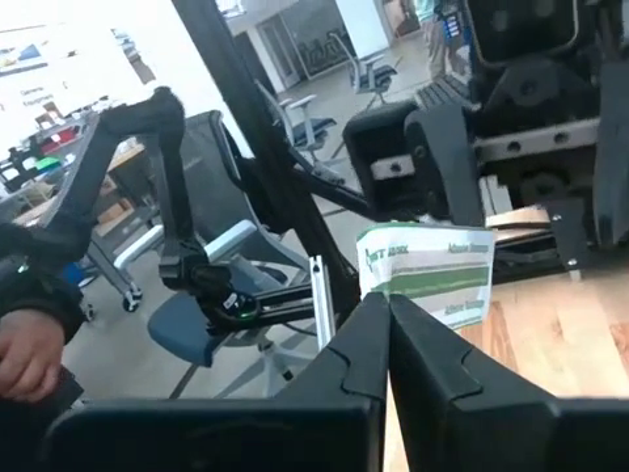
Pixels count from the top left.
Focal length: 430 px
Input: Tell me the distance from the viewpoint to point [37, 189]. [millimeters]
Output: 3068 millimeters.
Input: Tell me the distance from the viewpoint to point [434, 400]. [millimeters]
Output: 65 millimeters.
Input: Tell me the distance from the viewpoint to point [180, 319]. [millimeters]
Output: 1554 millimeters.
